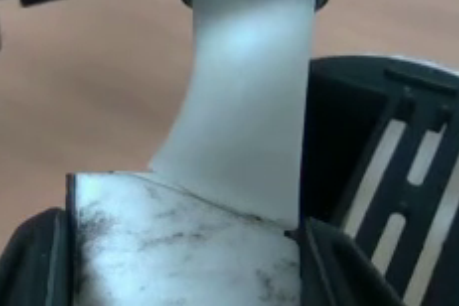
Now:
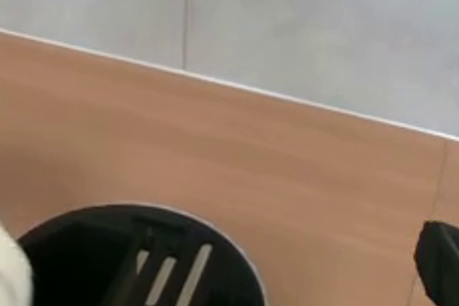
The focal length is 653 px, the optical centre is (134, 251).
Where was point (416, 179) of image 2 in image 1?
out of view
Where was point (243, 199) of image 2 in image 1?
hidden
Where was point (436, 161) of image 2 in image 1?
out of view
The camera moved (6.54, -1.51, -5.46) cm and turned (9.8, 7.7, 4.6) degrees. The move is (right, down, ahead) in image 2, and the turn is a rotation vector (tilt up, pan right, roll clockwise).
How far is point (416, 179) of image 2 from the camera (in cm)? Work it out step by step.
In image 1: out of view, so can't triangulate
Depth: about 65.1 cm
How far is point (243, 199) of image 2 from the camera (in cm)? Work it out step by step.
In image 1: hidden, so can't triangulate
Depth: about 65.8 cm
